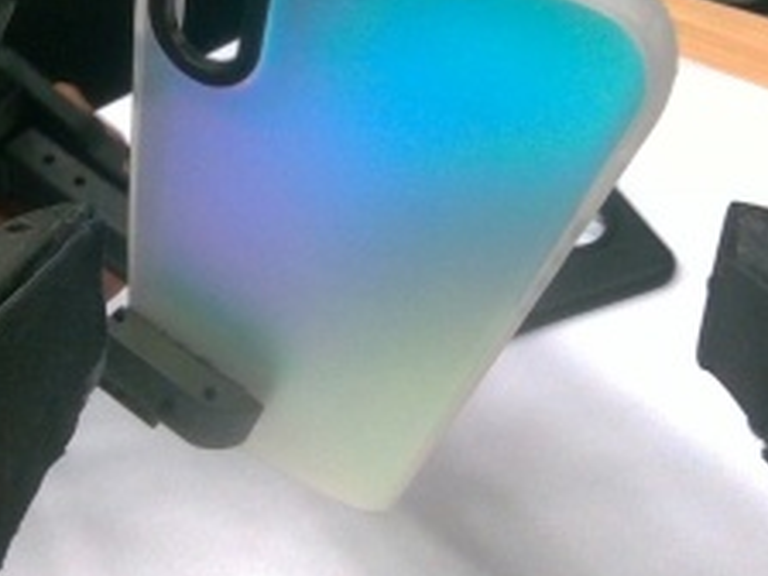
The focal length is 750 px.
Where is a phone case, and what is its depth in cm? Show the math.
Location: (382, 152)
Edges: (136, 63), (553, 271)
Size in the image = sqrt((553 - 136)^2 + (271 - 63)^2) = 466 px
Actual size: about 7.5 cm
Distance = focal length * actual size / size in the image = 750 * 7.5 / 466 = 12.1 cm
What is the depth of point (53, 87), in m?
0.21
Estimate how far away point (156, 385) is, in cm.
16.6
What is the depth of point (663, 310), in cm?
32.2
